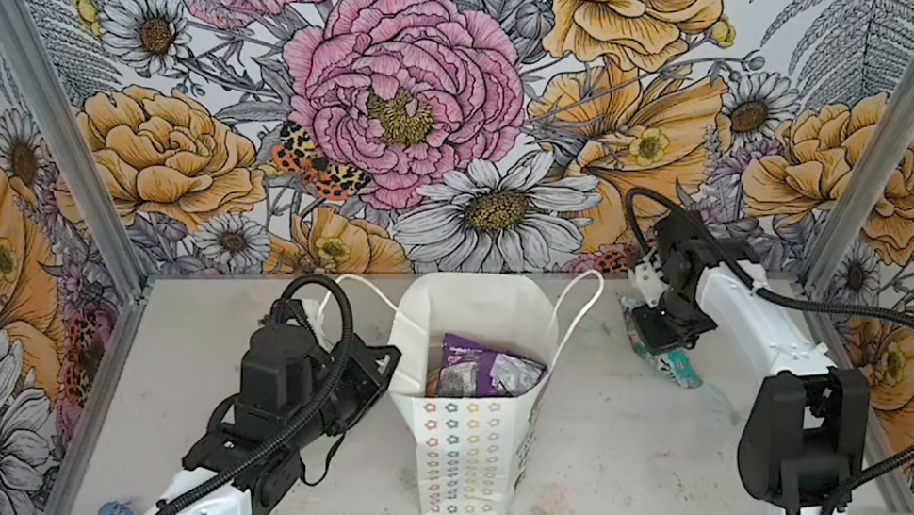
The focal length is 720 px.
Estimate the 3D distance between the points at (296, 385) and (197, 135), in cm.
59.6
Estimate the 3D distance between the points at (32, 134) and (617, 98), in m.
0.816
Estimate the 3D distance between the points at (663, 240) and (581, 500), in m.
0.361
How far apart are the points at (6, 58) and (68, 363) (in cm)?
42.7
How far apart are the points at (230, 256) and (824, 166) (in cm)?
97.9
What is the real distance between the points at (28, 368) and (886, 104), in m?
1.256
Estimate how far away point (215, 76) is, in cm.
98.9
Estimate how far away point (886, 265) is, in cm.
108.8
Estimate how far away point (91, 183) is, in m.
1.093
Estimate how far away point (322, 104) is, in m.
1.022
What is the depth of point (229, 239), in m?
1.217
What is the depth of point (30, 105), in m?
0.974
